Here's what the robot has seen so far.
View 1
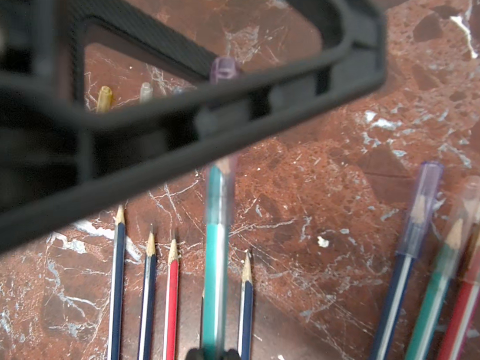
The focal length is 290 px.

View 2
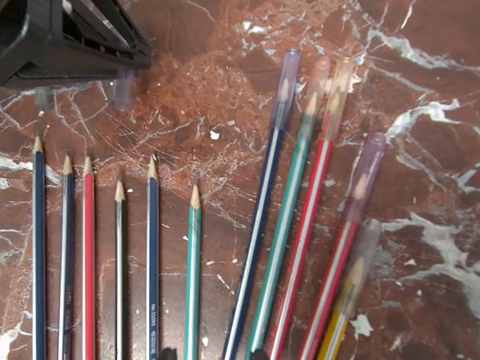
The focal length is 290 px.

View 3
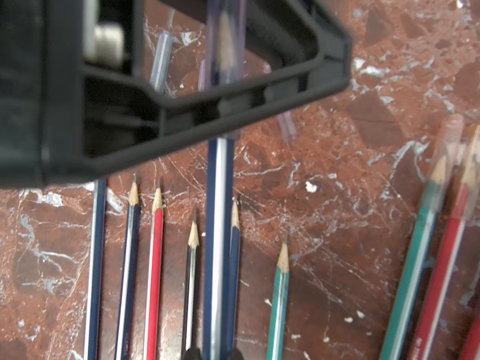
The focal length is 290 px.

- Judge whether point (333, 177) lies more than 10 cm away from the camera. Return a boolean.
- True
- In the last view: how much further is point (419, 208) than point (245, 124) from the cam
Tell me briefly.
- I'd say 9.1 cm.
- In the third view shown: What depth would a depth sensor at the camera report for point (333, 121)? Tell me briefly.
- 17.3 cm, roughly.
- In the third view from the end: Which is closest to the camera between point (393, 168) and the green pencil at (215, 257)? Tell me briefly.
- That's the green pencil at (215, 257).
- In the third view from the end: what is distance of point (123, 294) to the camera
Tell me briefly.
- The camera is 18.3 cm from point (123, 294).
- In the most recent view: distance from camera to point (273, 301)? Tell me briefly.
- 15.2 cm.
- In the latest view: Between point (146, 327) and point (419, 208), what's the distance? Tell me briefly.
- Close to 15.4 cm.
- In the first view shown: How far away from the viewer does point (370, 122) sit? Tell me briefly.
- 17.8 cm, roughly.
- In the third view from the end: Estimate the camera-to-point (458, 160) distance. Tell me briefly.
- Close to 16.4 cm.
